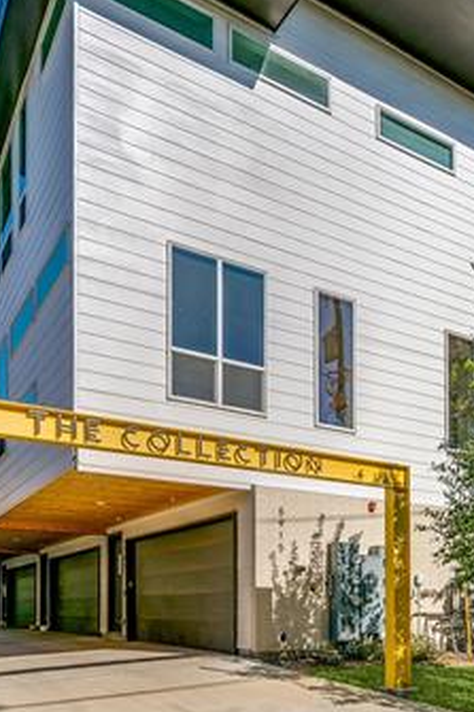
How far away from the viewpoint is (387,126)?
15.1 meters

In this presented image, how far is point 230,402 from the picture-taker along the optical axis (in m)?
11.2

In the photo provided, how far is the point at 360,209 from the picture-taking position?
13994 millimetres

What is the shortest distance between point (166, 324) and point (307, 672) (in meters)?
5.67

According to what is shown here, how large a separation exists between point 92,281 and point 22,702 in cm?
589

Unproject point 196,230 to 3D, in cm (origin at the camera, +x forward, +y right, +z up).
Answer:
(1161, -69, 183)

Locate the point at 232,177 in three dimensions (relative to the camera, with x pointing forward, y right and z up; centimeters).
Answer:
(1235, -13, 274)

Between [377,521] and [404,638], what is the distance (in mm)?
3881

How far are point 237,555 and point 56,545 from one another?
949 centimetres

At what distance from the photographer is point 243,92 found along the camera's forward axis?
13.0 m

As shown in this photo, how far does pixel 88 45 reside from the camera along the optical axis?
11291mm

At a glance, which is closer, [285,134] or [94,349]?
[94,349]

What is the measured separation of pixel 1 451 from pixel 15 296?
3.15 metres

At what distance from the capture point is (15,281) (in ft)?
45.8

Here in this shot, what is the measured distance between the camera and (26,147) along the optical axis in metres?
13.9

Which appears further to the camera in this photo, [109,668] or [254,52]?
[254,52]

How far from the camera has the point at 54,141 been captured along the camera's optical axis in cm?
1183

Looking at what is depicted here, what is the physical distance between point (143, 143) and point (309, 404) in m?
4.85

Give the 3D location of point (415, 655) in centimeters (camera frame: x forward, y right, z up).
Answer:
(1175, 325, -539)

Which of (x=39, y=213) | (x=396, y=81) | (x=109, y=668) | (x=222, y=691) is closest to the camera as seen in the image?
(x=222, y=691)

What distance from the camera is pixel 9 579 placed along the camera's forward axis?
79.4 ft

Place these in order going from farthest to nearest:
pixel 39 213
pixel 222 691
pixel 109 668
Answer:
pixel 39 213 > pixel 109 668 > pixel 222 691
